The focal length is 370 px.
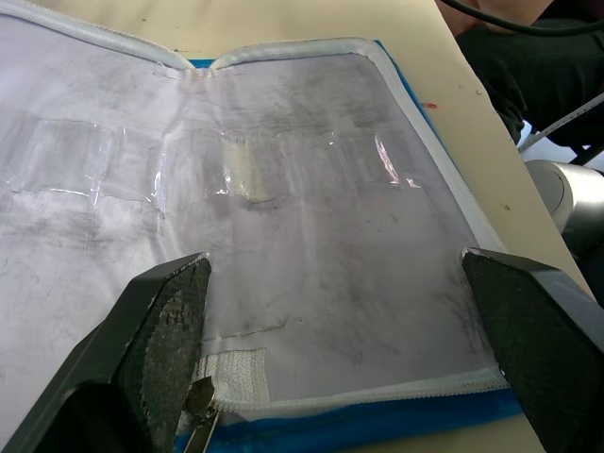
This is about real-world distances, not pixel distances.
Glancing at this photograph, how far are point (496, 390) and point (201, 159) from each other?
0.344 ft

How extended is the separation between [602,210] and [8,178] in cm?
35.5

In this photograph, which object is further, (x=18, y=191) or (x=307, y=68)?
(x=307, y=68)

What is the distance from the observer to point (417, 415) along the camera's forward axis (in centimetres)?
7.9

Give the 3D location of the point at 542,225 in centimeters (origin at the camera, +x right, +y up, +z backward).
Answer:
(8.2, 0.0, -12.4)

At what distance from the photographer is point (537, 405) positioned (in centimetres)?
6.9

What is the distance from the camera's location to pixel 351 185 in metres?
0.120

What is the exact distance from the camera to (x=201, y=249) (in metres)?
0.105

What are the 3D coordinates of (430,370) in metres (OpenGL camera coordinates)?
(0.030, -0.034, -0.085)

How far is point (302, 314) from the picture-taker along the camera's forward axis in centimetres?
9.4

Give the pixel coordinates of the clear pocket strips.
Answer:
(227, 170)

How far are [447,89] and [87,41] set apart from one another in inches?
6.24

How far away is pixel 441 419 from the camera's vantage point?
0.261 feet

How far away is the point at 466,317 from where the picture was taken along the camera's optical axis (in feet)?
0.304

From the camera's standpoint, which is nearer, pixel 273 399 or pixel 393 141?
pixel 273 399

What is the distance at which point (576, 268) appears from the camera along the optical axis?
0.114 m

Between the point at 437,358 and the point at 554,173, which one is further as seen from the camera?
the point at 554,173

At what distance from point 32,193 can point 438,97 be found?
0.159 meters
